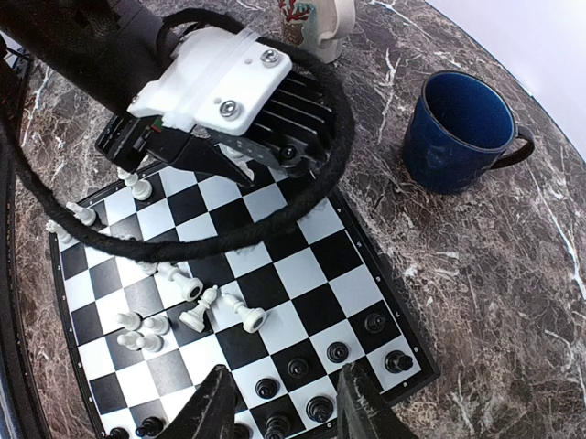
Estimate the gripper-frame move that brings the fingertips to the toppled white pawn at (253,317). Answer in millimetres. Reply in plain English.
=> The hand-frame displacement from the fingertips to the toppled white pawn at (253,317) is 22 millimetres to the left, 63 millimetres down and 97 millimetres forward.
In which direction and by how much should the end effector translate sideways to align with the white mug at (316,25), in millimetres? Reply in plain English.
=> For the fingers to line up with the white mug at (316,25), the hand should shift 33 millimetres to the right.
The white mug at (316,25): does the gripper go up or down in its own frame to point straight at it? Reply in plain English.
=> To aim directly at the white mug at (316,25), the end effector must shift, in its own frame, up.
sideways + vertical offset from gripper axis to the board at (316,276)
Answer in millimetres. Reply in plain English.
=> Aligning the claw with the board at (316,276) in the tool frame takes 23 millimetres to the right and 54 millimetres down.
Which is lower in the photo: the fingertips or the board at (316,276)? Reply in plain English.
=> The fingertips are lower in the photo.
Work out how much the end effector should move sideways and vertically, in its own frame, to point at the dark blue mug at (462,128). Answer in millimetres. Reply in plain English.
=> To center the dark blue mug at (462,128) on the tool axis, the gripper moves 176 millimetres to the right and 54 millimetres up.
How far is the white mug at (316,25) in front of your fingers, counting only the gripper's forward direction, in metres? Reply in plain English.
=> The forward offset of the white mug at (316,25) from the gripper's fingertips along the tool axis is 0.292 metres.
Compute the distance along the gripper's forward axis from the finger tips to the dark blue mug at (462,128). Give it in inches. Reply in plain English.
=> Along the gripper's pointing direction, the dark blue mug at (462,128) lies ahead of the fingertips by 8.7 inches.
